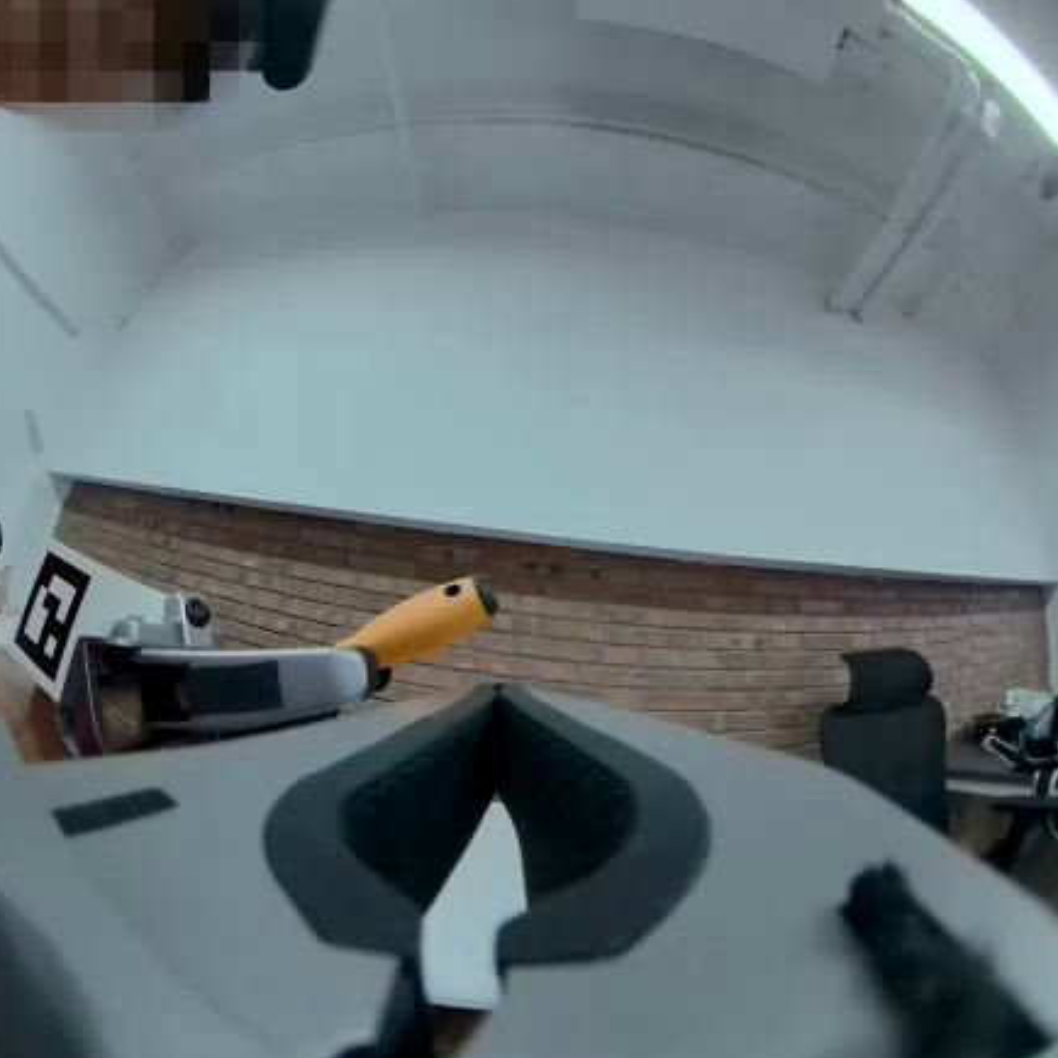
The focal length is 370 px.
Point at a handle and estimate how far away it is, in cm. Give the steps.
Location: (430, 622)
Opposite edges: (371, 650), (491, 590)
Size in pixels = √((491 − 371)² + (650 − 590)²) = 134 px
Real size ≈ 6.0 cm
Distance from the camera = focal length × real size ÷ size in pixels = 370 × 6.0 ÷ 134 = 16.6 cm
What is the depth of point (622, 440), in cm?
107.0
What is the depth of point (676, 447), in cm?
106.1
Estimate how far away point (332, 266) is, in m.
1.457
